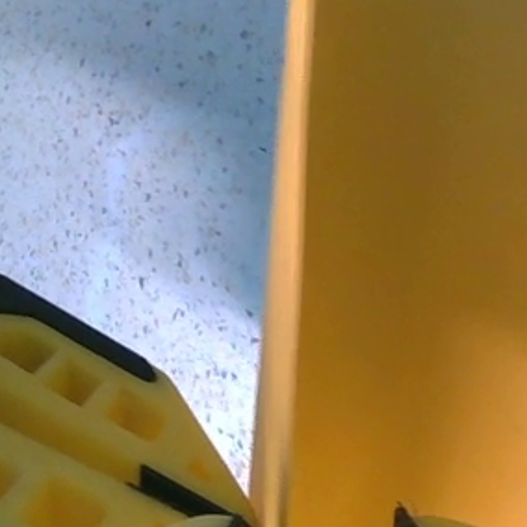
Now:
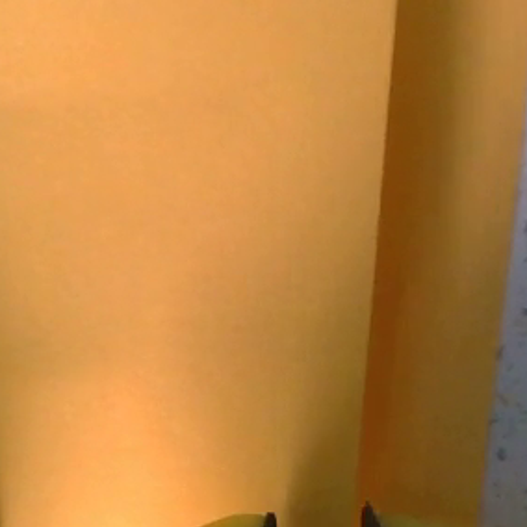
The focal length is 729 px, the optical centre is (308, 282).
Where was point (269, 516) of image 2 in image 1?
on the gripper
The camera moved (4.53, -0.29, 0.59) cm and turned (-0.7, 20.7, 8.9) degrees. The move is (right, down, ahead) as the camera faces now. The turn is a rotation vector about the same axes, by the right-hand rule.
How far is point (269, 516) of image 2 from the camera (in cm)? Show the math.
In image 1: it moves with the camera, so can't triangulate
Depth ≈ 8.7 cm
